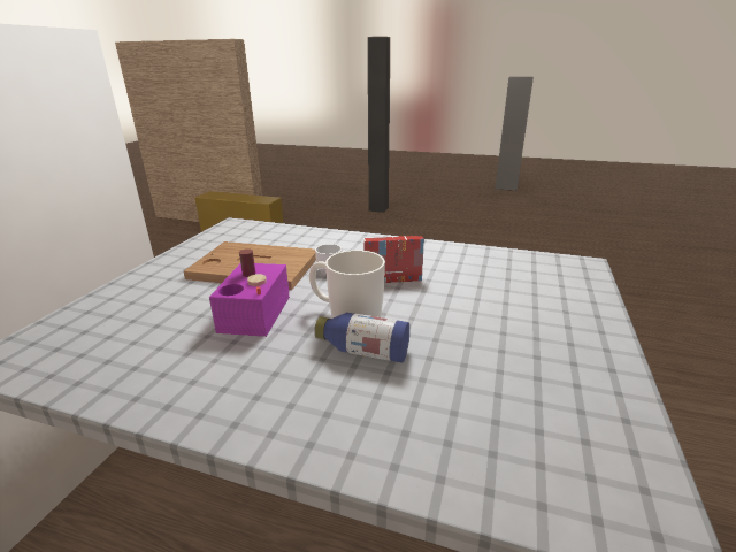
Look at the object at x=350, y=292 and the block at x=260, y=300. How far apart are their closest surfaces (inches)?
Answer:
Roughly 1.8 in
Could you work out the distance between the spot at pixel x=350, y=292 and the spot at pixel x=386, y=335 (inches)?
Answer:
Roughly 3.5 in
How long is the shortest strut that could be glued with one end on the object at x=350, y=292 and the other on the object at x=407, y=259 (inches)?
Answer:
Roughly 2.9 in
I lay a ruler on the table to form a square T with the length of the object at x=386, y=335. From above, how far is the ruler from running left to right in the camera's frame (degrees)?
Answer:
Roughly 72 deg
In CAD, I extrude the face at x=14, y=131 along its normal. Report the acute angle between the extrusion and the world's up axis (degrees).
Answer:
Roughly 90 deg
